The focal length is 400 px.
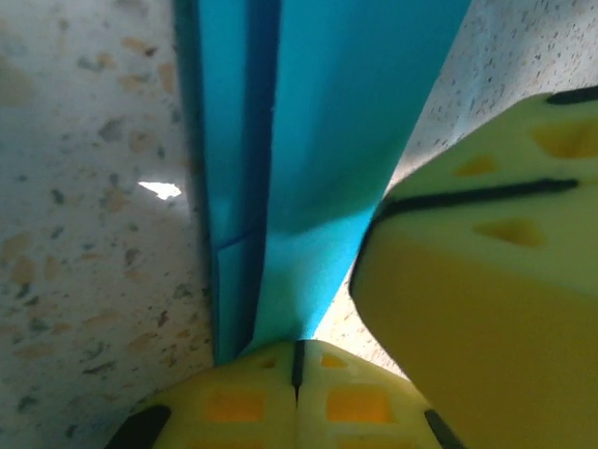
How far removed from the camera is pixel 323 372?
7.5cm

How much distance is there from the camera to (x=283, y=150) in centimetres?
5.9

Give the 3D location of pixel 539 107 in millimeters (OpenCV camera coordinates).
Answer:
(37, -18, 62)

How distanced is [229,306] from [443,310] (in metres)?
0.037

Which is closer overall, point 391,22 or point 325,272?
point 391,22

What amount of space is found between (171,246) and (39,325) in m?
0.018

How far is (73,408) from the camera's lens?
0.184 ft

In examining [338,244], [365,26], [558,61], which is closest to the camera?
[365,26]

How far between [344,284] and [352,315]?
18 millimetres

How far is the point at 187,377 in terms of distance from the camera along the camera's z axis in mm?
72

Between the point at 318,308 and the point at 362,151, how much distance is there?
37mm

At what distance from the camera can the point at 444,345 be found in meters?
0.046

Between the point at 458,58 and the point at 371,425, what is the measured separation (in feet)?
0.256

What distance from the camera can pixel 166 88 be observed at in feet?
0.147

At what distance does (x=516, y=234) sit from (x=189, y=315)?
0.158ft

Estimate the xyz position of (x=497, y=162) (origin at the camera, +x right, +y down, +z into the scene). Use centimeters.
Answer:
(2.6, -0.8, 5.2)

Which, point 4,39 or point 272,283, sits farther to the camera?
point 272,283

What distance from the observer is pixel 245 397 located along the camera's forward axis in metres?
0.070

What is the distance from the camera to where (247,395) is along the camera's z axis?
0.070 meters

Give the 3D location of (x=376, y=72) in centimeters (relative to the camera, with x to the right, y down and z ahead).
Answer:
(1.3, -2.5, 6.5)

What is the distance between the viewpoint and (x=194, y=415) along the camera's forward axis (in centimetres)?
6.2

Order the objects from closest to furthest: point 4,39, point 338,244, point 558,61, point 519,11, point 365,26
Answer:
1. point 4,39
2. point 365,26
3. point 338,244
4. point 519,11
5. point 558,61

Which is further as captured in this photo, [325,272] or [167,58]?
[325,272]
